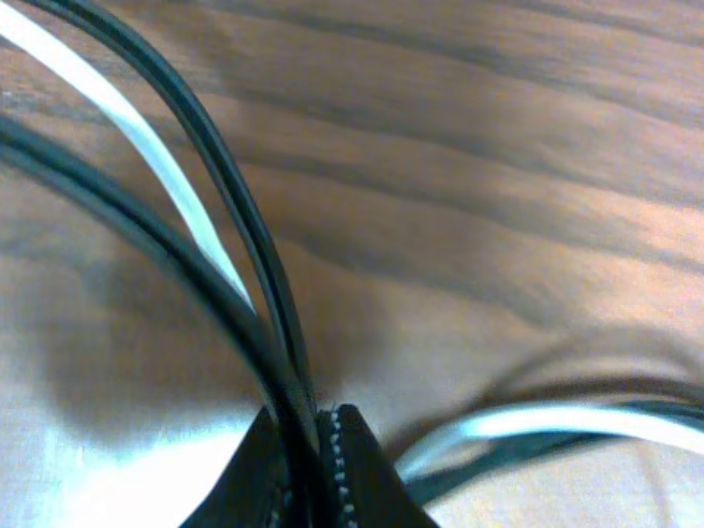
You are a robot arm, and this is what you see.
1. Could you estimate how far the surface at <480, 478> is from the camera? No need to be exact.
5 inches
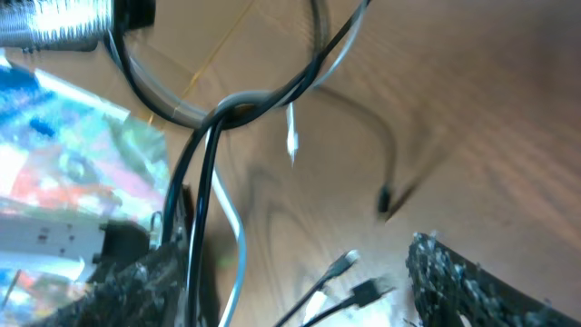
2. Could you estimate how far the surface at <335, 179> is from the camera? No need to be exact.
15 inches
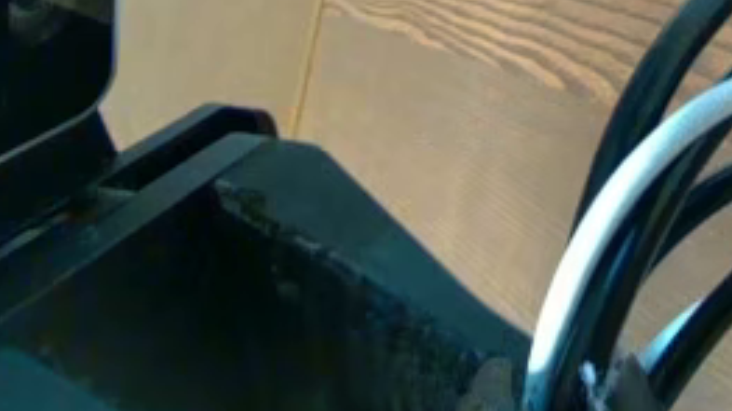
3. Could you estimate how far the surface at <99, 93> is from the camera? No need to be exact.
5 inches
